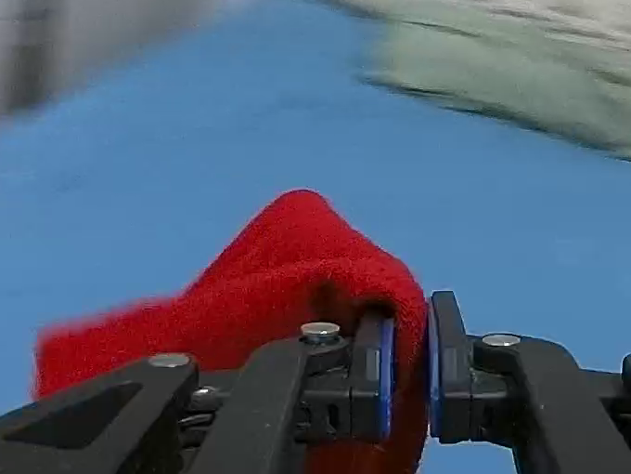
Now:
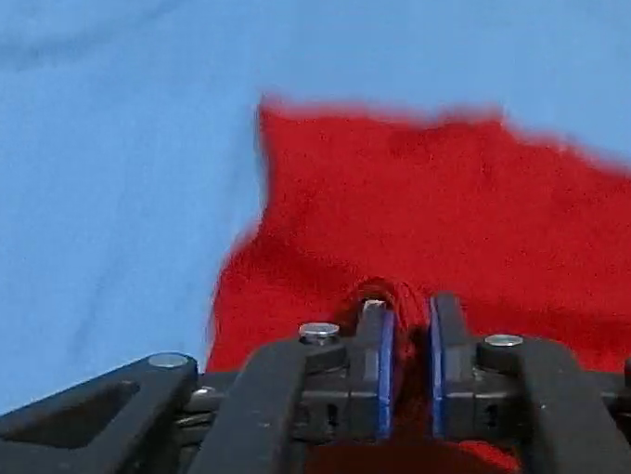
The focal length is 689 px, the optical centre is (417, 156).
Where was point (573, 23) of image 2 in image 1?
out of view
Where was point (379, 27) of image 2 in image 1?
hidden
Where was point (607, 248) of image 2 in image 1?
out of view
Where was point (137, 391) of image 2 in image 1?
on the gripper
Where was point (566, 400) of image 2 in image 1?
on the gripper
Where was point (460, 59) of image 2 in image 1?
hidden
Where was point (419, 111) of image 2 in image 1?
out of view
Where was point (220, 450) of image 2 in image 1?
on the gripper
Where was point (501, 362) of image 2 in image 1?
on the gripper
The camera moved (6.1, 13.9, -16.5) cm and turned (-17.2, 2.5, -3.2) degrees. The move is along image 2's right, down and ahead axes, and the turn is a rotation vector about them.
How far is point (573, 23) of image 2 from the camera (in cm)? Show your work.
Same point in image 1: out of view, so can't triangulate
Depth ≈ 88.4 cm
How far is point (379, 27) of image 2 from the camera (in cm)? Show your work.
Same point in image 1: hidden, so can't triangulate
Depth ≈ 68.4 cm
